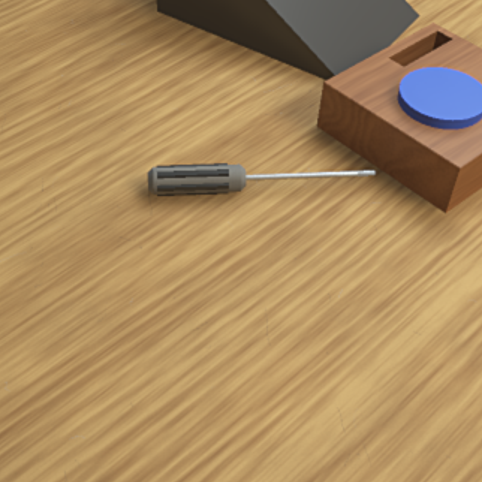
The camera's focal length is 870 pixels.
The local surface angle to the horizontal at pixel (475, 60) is 0°.
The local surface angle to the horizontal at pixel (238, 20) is 90°.
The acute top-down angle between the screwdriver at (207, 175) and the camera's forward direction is 80°.
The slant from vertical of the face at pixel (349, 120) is 0°.
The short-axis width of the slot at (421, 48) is 1.2 cm.
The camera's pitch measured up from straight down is 44°.
